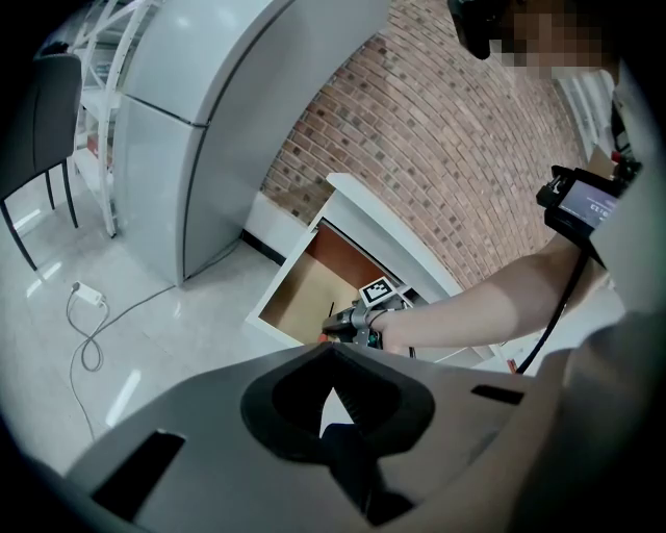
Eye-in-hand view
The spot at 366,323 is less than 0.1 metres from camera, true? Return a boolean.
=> false
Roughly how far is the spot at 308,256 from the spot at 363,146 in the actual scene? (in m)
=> about 0.647 metres
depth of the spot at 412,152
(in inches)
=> about 25.2 inches
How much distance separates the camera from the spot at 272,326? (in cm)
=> about 31.2 centimetres
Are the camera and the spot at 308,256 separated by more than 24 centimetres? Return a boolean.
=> true
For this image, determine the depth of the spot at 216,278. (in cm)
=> about 72.1 centimetres
